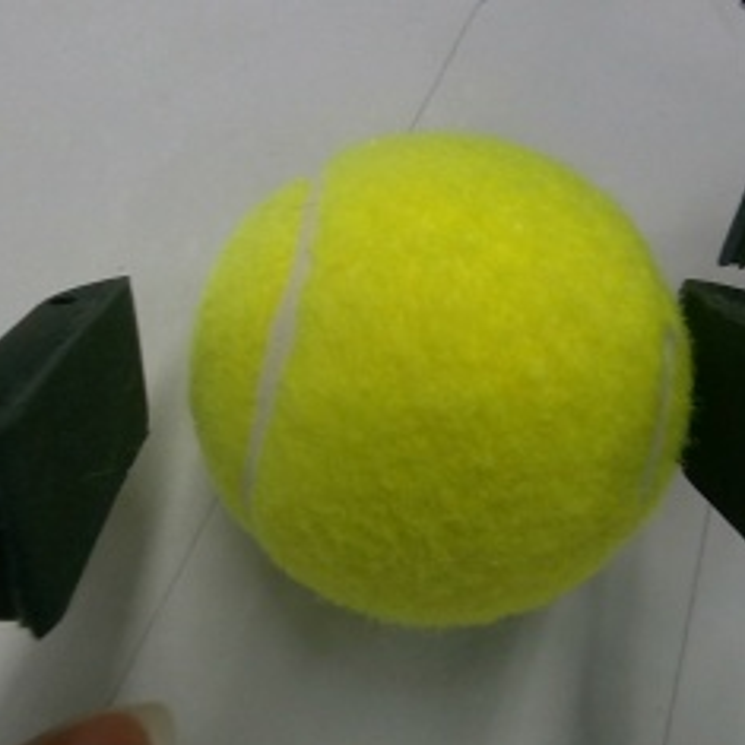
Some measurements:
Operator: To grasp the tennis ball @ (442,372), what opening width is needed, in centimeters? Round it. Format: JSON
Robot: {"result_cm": 6}
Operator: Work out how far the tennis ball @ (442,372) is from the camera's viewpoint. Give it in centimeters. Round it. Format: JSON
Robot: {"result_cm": 7}
